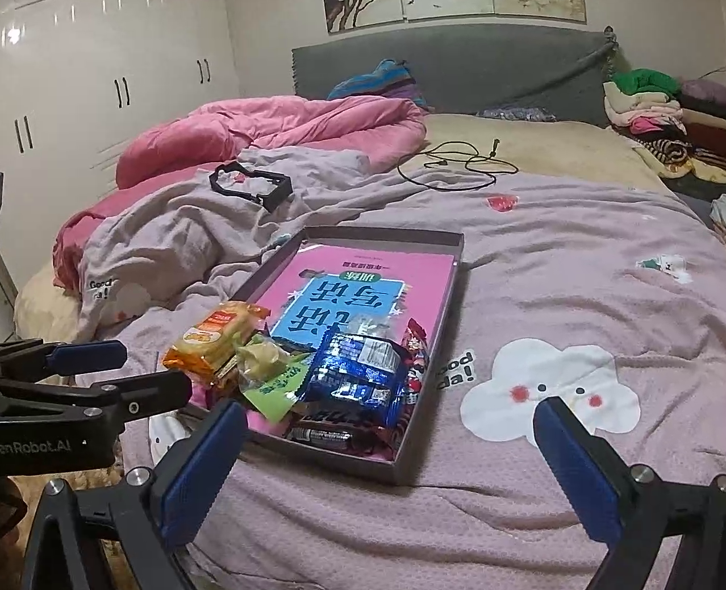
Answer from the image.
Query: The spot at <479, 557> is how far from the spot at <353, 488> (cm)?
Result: Roughly 9.6 cm in a straight line.
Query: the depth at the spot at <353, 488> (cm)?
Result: It's 21.1 cm away.
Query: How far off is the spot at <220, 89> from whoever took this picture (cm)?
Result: That's 241.6 cm.
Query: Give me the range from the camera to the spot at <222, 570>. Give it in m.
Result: Its depth is about 0.212 m.
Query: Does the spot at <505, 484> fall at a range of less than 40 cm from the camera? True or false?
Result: true
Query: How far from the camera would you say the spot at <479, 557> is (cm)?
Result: That's 15.5 cm.
